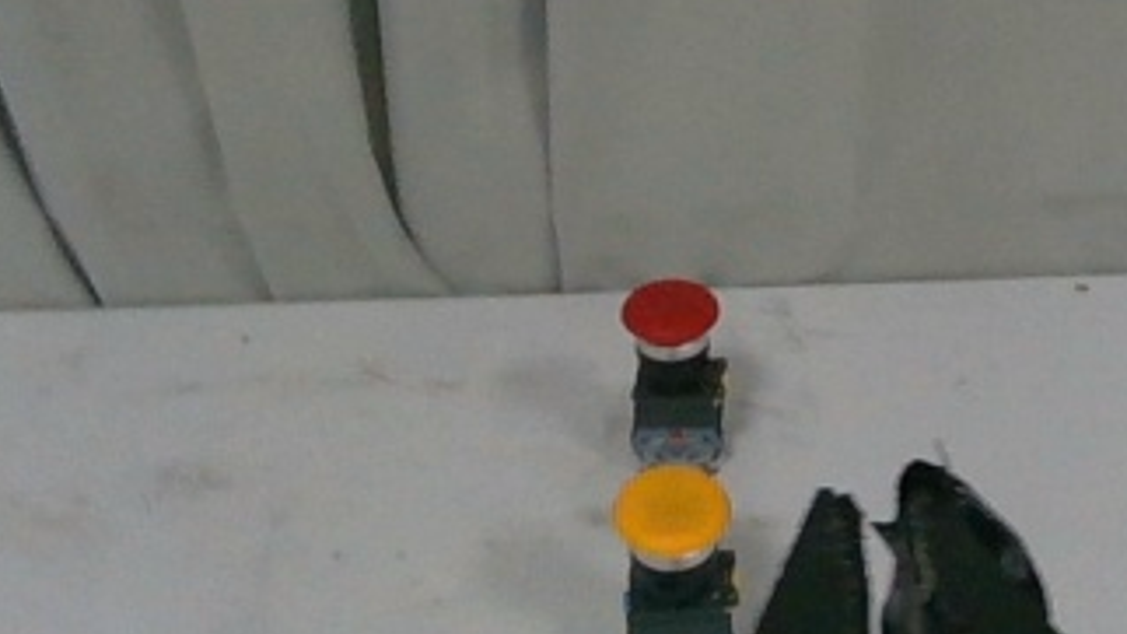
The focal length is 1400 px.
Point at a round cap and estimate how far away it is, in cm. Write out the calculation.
Pixel: (677, 509)
Edges: (614, 516), (729, 516)
Apparent size = 729 - 614 = 115 px
Physical size ~ 3.7 cm
Depth = focal length * physical size / apparent size = 1400 * 3.7 / 115 = 45.0 cm
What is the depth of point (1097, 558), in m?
0.524
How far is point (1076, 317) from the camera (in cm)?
64.8
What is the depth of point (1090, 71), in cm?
59.2
